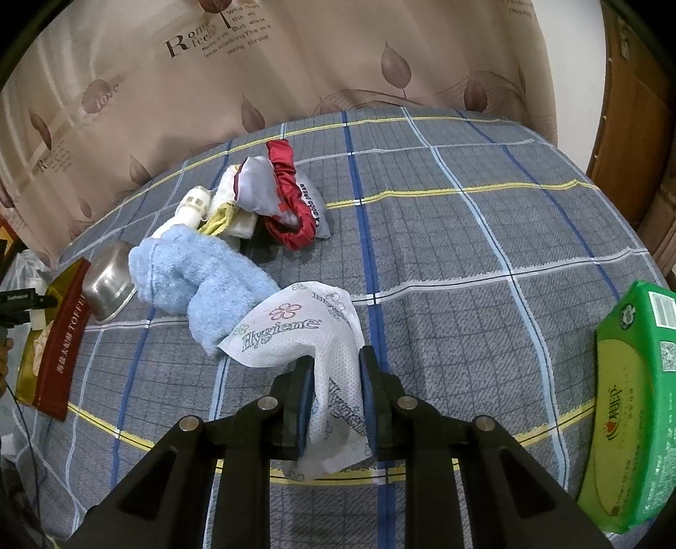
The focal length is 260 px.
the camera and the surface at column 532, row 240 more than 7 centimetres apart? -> Yep
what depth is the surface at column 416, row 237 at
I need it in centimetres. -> Seen from the camera, the surface at column 416, row 237 lies at a depth of 19 centimetres.
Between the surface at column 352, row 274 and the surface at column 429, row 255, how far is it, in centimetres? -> From the surface at column 429, row 255 to the surface at column 352, row 274 it is 6 centimetres.
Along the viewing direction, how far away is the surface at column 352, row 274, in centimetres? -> Looking through the camera, the surface at column 352, row 274 is about 19 centimetres away.
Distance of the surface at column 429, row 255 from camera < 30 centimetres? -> Yep
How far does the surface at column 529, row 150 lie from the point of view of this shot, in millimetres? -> Along the camera's viewing axis, the surface at column 529, row 150 is 248 millimetres out.
